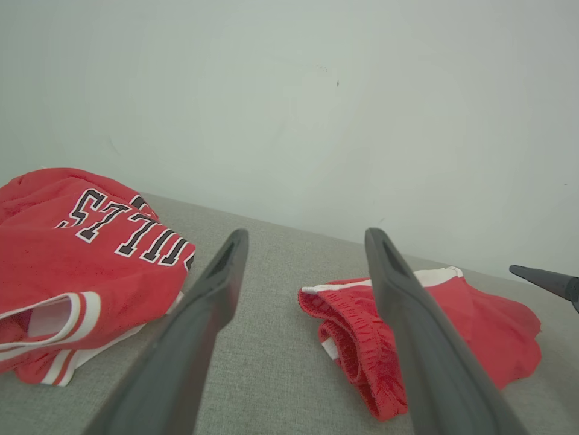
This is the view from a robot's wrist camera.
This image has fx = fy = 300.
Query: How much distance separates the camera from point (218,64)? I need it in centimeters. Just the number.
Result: 55.9
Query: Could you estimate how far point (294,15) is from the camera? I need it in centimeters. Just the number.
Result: 52.7
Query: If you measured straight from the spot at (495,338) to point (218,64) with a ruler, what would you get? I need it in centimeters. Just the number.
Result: 61.3
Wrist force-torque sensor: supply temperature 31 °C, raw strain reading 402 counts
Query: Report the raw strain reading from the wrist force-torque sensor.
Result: 402 counts
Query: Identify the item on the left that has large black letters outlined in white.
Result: It is a red garment with lettering, like a sports jersey.
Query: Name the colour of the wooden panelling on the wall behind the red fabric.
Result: No panelling; the wall is plain.
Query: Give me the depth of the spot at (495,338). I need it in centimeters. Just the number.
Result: 31.3
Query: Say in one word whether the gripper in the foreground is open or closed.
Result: Open
